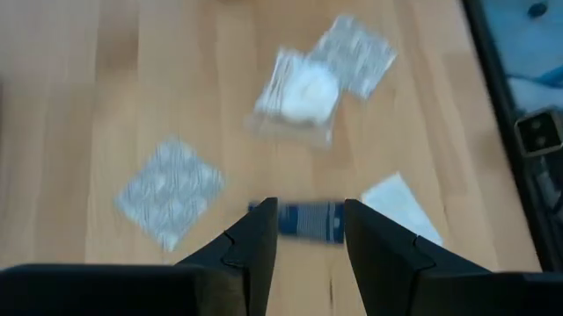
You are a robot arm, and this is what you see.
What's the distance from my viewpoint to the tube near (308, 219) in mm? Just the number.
283
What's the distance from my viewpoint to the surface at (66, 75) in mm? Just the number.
322
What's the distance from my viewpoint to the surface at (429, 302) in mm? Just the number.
54
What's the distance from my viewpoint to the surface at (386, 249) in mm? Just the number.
71
